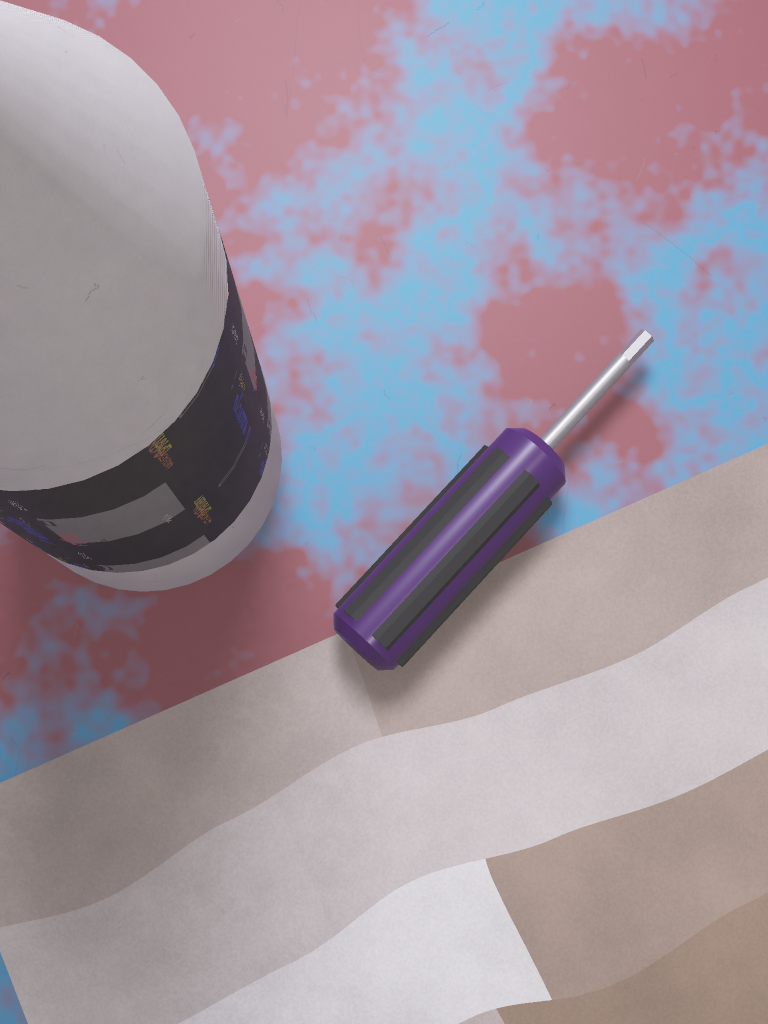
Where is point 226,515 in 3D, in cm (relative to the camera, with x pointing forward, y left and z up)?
(37.7, 3.9, -0.1)

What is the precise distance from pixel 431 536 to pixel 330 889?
9.9cm

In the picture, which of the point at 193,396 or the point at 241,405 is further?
the point at 241,405

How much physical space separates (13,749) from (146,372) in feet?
0.665

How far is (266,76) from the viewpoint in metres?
0.453

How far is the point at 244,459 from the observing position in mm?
357

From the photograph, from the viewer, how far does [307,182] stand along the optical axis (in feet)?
1.469

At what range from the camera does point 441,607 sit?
0.408 meters

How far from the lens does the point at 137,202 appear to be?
0.232 meters

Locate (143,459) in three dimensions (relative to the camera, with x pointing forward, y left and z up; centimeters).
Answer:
(28.6, 4.5, 1.0)

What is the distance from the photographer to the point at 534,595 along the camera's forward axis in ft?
1.398

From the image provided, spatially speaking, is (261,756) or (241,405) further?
(261,756)

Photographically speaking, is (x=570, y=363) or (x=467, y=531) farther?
(x=570, y=363)

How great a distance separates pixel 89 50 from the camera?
0.236m

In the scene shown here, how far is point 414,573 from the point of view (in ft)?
1.326

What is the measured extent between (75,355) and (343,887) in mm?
221

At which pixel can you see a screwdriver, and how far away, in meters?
(464,533), 0.406 meters

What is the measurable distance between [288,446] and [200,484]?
10.3 cm
